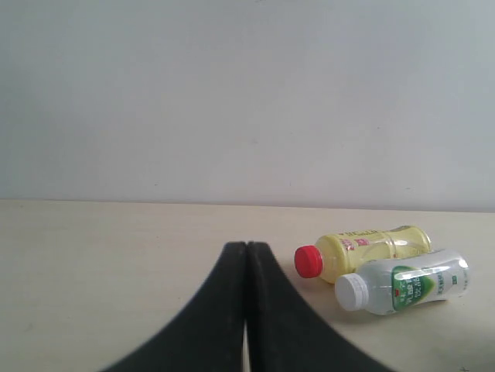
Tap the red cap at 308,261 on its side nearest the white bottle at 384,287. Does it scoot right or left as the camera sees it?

left

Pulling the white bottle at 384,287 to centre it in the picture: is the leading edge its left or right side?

left

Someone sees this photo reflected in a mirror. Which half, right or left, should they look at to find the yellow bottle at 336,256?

left

